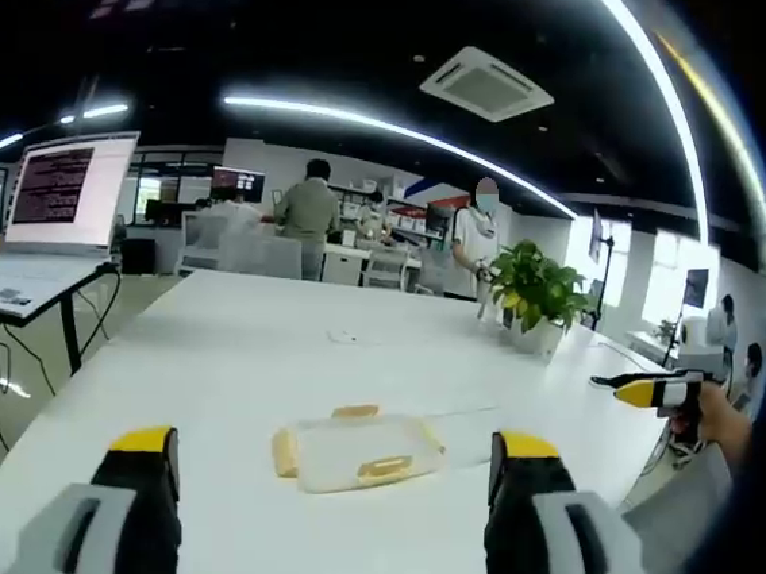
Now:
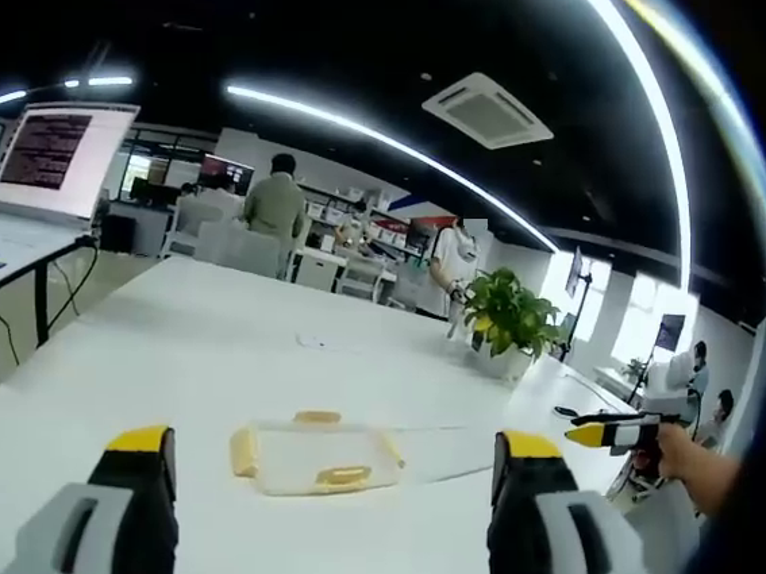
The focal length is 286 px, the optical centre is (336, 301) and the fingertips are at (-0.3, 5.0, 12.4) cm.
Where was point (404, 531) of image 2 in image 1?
[448, 517]
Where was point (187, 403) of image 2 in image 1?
[224, 411]
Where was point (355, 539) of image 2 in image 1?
[400, 529]
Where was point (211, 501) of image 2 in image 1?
[255, 504]
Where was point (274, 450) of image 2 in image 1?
[313, 449]
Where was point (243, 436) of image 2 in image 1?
[283, 438]
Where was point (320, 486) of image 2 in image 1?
[363, 480]
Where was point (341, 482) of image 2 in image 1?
[382, 474]
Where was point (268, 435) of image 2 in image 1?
[307, 434]
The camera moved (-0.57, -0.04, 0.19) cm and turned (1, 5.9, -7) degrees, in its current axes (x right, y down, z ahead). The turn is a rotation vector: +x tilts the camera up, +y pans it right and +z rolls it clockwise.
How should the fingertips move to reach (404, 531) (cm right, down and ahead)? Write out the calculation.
Same point in image 1: (448, 517)
Lens distortion: too large to triangulate
Depth ≈ 21.1 cm
Right of the camera ≈ 6.9 cm
Down from the camera ≈ 23.0 cm
Offset = (right, down, depth) - fingertips = (6.9, 23.0, 21.1) - (-0.3, 5.0, 12.4) = (7.2, 18.0, 8.7) cm
Between the fingers? no
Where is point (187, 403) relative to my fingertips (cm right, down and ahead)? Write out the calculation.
Same point in image 1: (224, 411)
Lens distortion: too large to triangulate
Depth ≈ 30.7 cm
Right of the camera ≈ -18.7 cm
Down from the camera ≈ 12.7 cm
Offset = (right, down, depth) - fingertips = (-18.7, 12.7, 30.7) - (-0.3, 5.0, 12.4) = (-18.4, 7.7, 18.3) cm
Between the fingers? no
